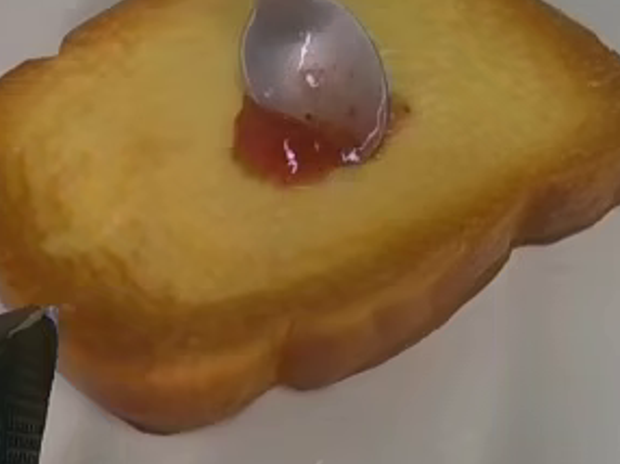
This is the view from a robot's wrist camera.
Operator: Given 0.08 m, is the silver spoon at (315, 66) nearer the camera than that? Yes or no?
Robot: No.
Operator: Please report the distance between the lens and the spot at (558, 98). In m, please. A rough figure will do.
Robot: Approx. 0.18 m.
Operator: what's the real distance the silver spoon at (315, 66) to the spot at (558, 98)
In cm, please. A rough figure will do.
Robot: Approx. 5 cm.
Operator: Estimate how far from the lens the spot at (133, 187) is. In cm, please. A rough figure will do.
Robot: Approx. 17 cm.
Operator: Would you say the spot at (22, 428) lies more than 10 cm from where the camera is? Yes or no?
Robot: No.
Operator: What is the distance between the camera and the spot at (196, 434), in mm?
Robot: Approx. 162 mm.
